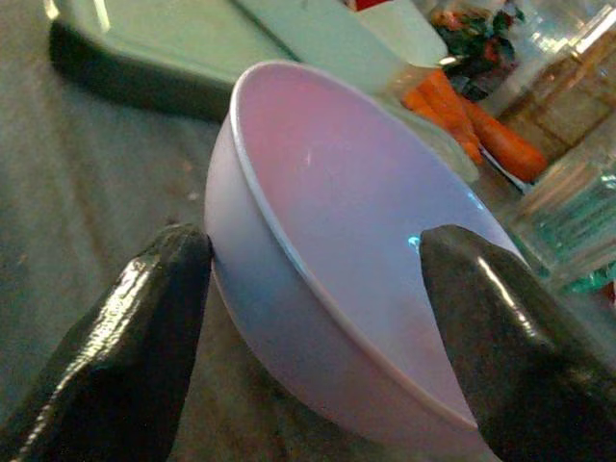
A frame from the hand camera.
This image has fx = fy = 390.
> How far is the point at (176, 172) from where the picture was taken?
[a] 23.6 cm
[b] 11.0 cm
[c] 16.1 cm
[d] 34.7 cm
c
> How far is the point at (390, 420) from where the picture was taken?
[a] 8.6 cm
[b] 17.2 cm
a
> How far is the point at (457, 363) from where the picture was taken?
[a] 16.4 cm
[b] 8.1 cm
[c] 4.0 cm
b
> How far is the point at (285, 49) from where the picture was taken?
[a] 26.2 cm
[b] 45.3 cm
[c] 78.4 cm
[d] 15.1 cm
a
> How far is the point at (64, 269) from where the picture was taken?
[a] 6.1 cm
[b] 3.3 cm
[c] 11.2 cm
c
